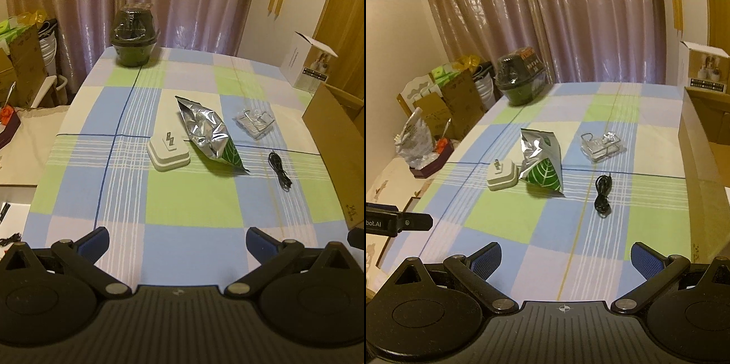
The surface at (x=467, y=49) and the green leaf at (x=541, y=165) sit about 72.3 inches from each other.
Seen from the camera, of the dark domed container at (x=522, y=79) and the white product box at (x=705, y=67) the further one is the dark domed container.
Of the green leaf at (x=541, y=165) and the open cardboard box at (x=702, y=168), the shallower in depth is the open cardboard box.
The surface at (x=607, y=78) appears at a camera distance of 57.7 inches.
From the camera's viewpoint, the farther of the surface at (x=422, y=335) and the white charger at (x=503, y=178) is the white charger at (x=503, y=178).
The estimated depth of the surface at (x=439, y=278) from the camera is 3.0 inches.
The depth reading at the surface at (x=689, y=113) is 11.7 inches.
